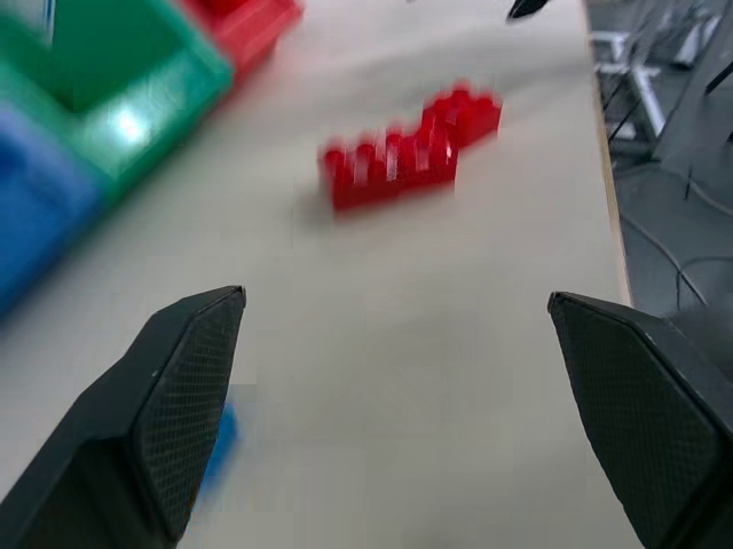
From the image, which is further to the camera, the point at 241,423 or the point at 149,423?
the point at 241,423

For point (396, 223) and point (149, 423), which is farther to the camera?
point (396, 223)

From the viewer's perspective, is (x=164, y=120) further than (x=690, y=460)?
Yes

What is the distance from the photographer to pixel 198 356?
0.242 feet

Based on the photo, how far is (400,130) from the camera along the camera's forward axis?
218 millimetres

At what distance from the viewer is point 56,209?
0.562ft

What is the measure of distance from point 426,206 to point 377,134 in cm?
7.1

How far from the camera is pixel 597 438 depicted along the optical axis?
0.081m

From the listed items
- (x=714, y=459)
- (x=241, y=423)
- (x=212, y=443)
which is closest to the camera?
(x=714, y=459)

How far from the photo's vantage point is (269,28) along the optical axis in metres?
0.304

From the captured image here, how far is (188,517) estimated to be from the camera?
7.0 centimetres

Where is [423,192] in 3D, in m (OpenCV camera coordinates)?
(0.028, -0.042, 0.226)

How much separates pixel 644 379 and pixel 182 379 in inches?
2.77

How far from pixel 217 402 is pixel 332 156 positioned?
158mm

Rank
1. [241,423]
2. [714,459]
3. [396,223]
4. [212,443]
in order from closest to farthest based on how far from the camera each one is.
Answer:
[714,459], [212,443], [241,423], [396,223]

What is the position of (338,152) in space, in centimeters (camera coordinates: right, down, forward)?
(-1.3, -6.0, 21.8)

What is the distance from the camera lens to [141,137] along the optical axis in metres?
0.209

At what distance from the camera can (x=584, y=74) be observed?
31.3 centimetres

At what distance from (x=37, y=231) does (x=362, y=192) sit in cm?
13.0

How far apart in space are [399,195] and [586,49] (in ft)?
0.766

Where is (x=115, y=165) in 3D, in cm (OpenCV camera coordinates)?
(-10.9, -4.8, 19.5)

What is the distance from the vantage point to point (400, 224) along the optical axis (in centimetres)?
21.5
